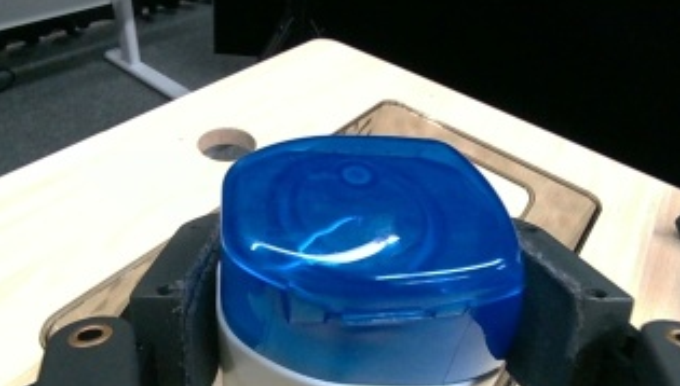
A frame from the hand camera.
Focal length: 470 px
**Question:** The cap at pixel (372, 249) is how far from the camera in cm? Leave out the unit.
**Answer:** 7.1

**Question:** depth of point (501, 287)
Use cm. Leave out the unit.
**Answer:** 7.3

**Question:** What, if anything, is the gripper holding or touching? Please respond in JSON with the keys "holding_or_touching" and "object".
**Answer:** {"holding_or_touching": true, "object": "container with a translucent blue lid"}

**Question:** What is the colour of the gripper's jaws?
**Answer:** The gripper's jaws are black.

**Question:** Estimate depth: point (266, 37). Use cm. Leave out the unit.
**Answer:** 157.6

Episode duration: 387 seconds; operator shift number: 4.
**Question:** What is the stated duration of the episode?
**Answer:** 387 seconds

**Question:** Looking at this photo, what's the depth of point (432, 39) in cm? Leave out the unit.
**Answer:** 116.5

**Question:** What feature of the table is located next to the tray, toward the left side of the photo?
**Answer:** A round hole in the tabletop is next to the tray.

